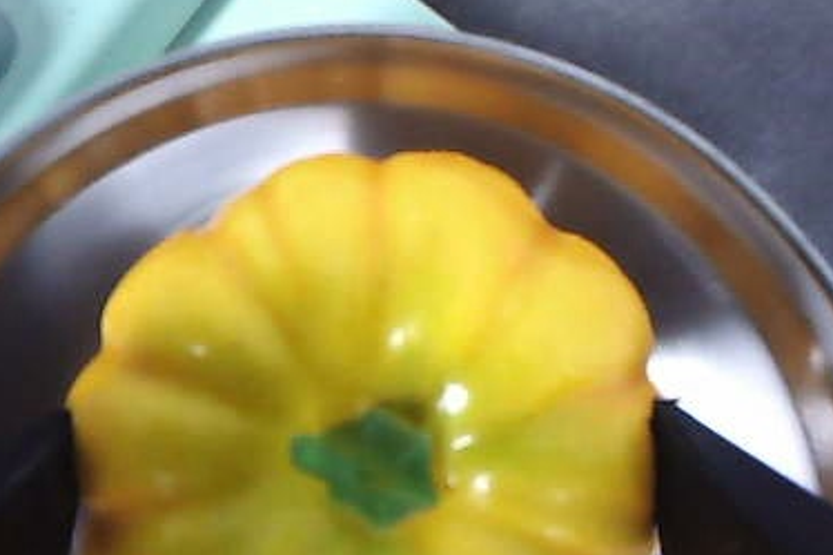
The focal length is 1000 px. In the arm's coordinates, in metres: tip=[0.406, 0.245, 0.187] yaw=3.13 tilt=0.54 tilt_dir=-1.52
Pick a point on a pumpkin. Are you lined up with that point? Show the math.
Pumpkin: at (377, 437)
Spot straight below the gripper: (368, 441)
Error right in the picture ≈ 0.001 m
Error up in the picture ≈ 0.002 m
Picture right, in the arm's axes = (cos(yaw), sin(yaw)) = (cos(3.13), sin(3.13)) = (-1.000, 0.012)
Picture up, in the arm's axes = (-sin(yaw), cos(yaw)) = (-0.012, -1.000)
Move = error right * picture right + error up * picture up = 0.001 * (-1.000, 0.012) + 0.002 * (-0.012, -1.000) = (-0.001, -0.002) m
Target = tip + move = (0.406, 0.245) + (-0.001, -0.002) = (0.405, 0.243) m
Length of the move = sqrt((-0.001)^2 + (-0.002)^2) = 0.002 m
Lined up (within 0.02 m)? 0.002 < 0.02, so yes
